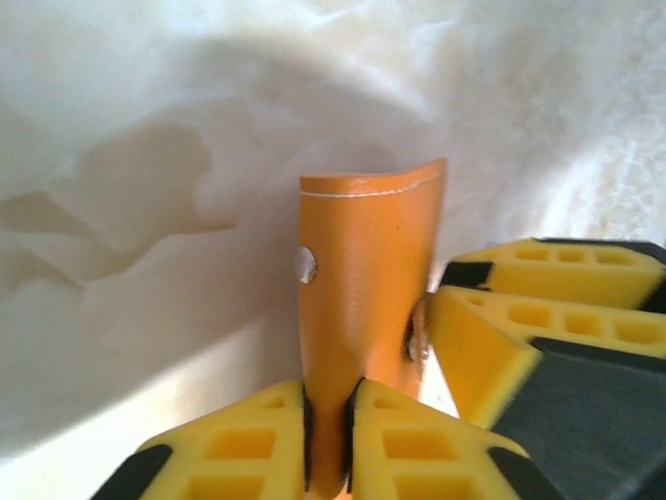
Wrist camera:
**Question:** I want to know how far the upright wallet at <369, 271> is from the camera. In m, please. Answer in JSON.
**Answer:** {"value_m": 0.084}

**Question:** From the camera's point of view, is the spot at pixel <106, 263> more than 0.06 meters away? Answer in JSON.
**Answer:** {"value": true}

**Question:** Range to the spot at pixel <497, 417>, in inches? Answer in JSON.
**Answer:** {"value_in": 4.0}

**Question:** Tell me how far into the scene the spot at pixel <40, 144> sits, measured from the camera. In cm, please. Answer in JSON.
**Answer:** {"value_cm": 6.8}

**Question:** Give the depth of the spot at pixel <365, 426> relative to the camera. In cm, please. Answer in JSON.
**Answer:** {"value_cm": 7.0}

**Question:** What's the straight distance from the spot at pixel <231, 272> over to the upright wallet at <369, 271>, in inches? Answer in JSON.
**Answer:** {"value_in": 1.4}

